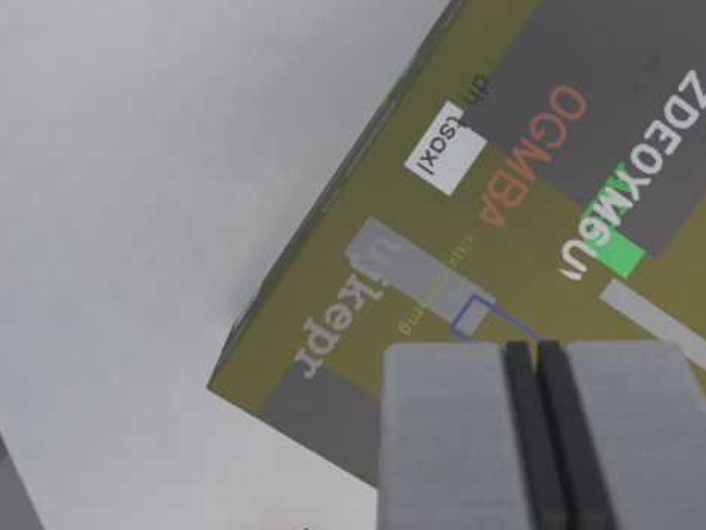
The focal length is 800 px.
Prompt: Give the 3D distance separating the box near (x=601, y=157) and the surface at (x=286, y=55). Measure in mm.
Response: 126

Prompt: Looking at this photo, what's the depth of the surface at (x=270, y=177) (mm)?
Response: 315

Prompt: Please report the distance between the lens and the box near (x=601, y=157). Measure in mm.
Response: 248

